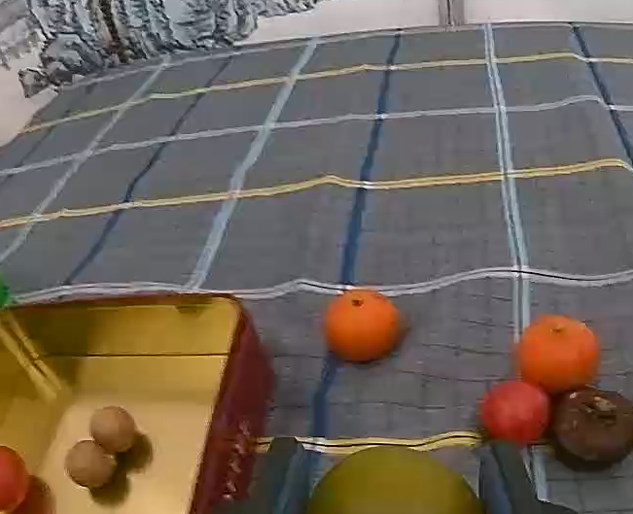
> The spot at pixel column 524, row 432 is it farther from camera than the spot at pixel column 426, row 407? Format: JSON
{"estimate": false}
> By how much does the camera's distance to the spot at pixel column 336, row 88 exceed its distance to the spot at pixel column 197, row 334, in centimetres? Format: JSON
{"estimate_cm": 26}
> What's the distance from my viewpoint to the spot at pixel column 615, row 44, in centimetres? Format: JSON
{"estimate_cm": 57}
> I want to know how far the spot at pixel column 300, row 129 is from the camera. (Unit: centimetres) Format: JSON
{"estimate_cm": 52}
> How far off is the spot at pixel column 615, row 44 from the spot at pixel column 300, row 129, in centimetres? Format: JSON
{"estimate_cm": 36}
> Depth reading at the spot at pixel column 392, row 387, in centimetres? Format: JSON
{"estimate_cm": 29}
> need distance the spot at pixel column 197, row 334 to the spot at pixel column 336, row 88
(Unit: centimetres) Format: JSON
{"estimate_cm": 34}
